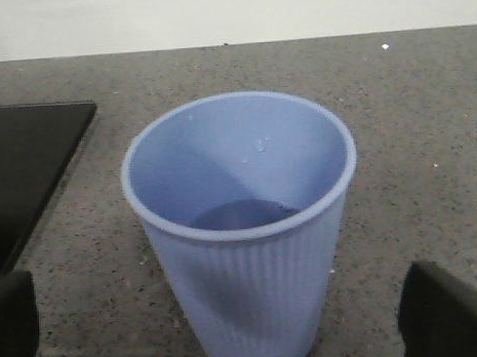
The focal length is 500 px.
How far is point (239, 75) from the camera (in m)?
0.437
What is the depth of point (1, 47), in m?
0.519
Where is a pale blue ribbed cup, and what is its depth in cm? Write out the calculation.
Location: (230, 164)
Edges: (199, 338), (255, 92)
Apparent span = √((255 - 199)² + (338 - 92)²) = 252 px
True span ≈ 10.6 cm
Depth = focal length × true span / apparent span = 500 × 10.6 / 252 = 21.0 cm
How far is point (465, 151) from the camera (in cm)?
32.6
